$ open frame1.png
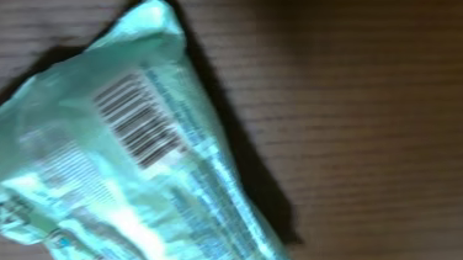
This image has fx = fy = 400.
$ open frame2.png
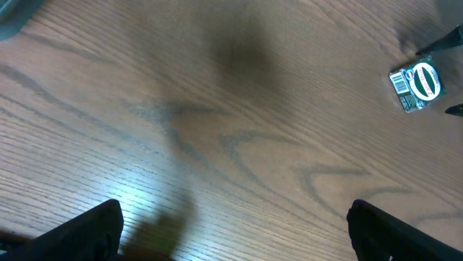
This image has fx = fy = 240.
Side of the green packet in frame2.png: right.
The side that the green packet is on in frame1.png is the left.
